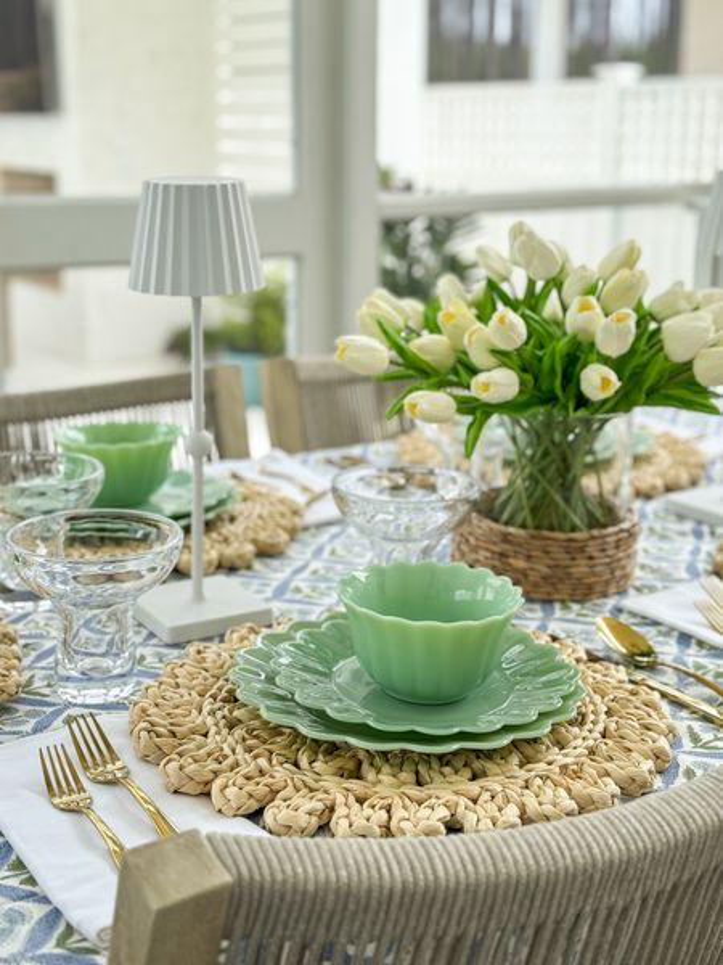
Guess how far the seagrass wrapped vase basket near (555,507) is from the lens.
about 191 centimetres
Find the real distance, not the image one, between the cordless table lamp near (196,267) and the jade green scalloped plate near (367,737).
about 45 centimetres
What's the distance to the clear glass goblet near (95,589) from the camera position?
about 162 centimetres
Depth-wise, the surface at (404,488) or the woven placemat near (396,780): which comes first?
the woven placemat near (396,780)
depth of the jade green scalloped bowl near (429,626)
about 152 centimetres
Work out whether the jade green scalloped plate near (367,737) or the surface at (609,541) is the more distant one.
the surface at (609,541)
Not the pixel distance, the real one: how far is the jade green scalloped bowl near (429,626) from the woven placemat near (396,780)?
about 12 centimetres
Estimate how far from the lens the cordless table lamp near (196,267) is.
about 175 centimetres
